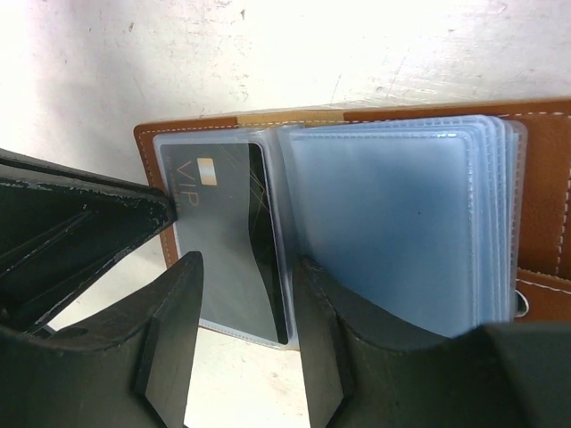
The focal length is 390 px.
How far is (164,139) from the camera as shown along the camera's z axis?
0.158 meters

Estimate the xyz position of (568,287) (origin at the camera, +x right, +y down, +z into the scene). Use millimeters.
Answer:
(75, 20, 108)

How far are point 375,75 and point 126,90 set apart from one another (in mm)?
110

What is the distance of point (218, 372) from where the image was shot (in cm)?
22.3

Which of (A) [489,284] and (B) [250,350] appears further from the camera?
(B) [250,350]

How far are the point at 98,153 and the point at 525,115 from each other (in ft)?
0.600

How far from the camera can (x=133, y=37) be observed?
151mm

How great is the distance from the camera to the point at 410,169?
109 mm

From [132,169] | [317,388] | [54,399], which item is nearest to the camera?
[54,399]

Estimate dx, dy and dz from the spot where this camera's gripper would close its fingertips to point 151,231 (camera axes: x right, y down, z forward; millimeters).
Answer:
(-42, -11, 13)

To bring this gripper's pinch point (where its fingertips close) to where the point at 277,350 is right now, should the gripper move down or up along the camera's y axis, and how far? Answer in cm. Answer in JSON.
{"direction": "down", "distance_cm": 4.9}

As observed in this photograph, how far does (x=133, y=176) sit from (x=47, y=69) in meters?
0.071

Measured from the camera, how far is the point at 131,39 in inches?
5.99

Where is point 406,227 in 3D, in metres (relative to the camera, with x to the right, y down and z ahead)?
(0.035, 0.004, 0.115)

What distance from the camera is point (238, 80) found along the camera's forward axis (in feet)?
0.447

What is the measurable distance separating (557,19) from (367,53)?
0.043 m

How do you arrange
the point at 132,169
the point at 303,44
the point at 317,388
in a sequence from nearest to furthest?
1. the point at 317,388
2. the point at 303,44
3. the point at 132,169

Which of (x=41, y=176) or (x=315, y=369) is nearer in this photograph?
(x=315, y=369)

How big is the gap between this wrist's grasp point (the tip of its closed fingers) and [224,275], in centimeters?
2.5

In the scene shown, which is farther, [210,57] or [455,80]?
[210,57]

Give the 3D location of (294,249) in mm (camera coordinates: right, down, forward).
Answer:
(3, 13, 145)

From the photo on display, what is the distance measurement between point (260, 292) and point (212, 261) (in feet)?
0.085

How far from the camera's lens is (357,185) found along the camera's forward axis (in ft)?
0.391

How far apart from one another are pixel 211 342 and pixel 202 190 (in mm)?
101

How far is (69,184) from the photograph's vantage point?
13.4 centimetres

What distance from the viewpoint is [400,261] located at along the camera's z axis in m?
0.120

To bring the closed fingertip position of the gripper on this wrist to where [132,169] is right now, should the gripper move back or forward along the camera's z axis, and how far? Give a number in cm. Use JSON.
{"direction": "forward", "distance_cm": 3.7}
